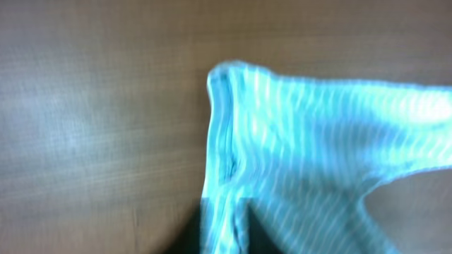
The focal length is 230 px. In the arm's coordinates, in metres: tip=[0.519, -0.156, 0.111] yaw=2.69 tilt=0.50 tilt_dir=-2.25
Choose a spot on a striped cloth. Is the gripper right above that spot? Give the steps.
Striped cloth: pixel (314, 140)
Spot straight below the gripper: (210, 167)
Gap right in the image ≈ 0.099 m
Gap up in the image ≈ 0.027 m
Image right, in the arm's axes = (cos(yaw), sin(yaw)) = (cos(2.69), sin(2.69)) = (-0.900, 0.436)
Image up, in the arm's axes = (-sin(yaw), cos(yaw)) = (-0.436, -0.900)
Move = gap right · image right + gap up · image up = 0.099 · (-0.900, 0.436) + 0.027 · (-0.436, -0.900) = (-0.101, 0.019) m
New position = tip + move = (0.519, -0.156) + (-0.101, 0.019) = (0.418, -0.137) m
Distance to move = √((-0.101)² + 0.019²) = 0.103 m
Lined up (within 0.02 m)? 0.103 ≥ 0.02, so no
